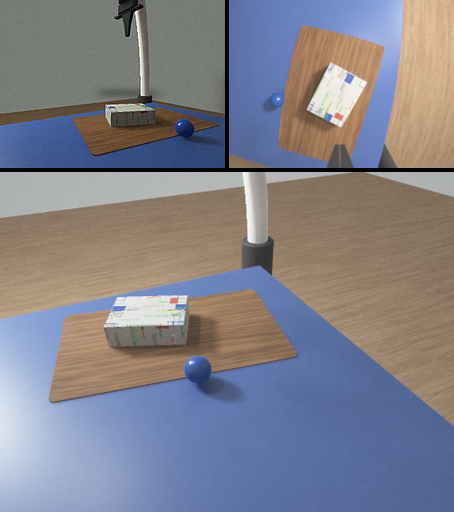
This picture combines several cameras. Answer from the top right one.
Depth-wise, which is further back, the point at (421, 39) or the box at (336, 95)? The point at (421, 39), by depth.
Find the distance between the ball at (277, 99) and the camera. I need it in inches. Somewhere near 14.6 in.
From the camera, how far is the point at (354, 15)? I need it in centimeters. The depth is 38.3 cm.
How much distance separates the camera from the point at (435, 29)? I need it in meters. 1.256 m.
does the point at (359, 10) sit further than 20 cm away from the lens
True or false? True.
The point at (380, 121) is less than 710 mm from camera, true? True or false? True.
